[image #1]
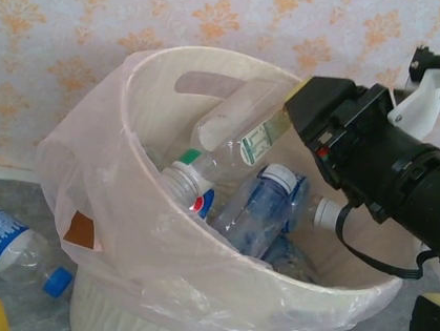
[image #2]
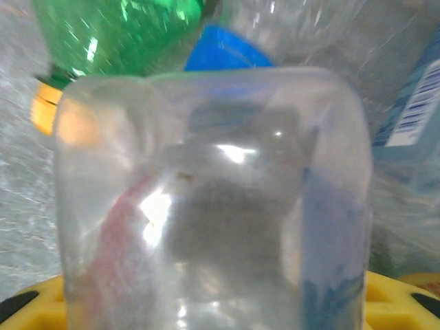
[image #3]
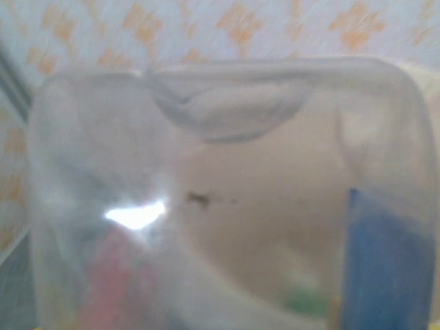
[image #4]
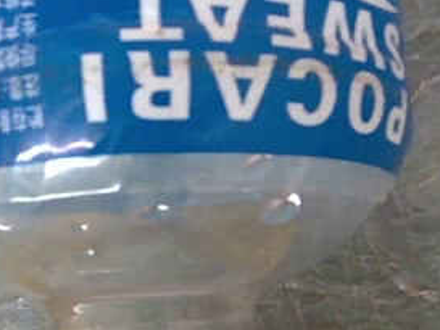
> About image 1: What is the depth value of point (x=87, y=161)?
10.1 inches.
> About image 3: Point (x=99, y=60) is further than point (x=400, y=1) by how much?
8.0 inches.
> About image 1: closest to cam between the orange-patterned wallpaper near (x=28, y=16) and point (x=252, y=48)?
The orange-patterned wallpaper near (x=28, y=16).
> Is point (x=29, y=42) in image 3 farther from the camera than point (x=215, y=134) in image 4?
Yes.
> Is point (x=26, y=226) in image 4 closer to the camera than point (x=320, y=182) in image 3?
Yes.
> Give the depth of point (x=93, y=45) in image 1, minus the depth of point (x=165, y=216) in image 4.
16.7 inches.
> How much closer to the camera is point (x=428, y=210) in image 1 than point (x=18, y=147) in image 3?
16.8 inches.
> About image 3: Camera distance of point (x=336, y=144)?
9.4 inches.
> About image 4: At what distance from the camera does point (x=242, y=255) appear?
2.6 inches.
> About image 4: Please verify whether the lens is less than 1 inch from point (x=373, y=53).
No.
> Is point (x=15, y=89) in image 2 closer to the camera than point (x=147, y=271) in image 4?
No.
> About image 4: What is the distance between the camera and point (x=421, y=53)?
4.4 inches.
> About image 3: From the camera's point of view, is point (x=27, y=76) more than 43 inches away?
No.
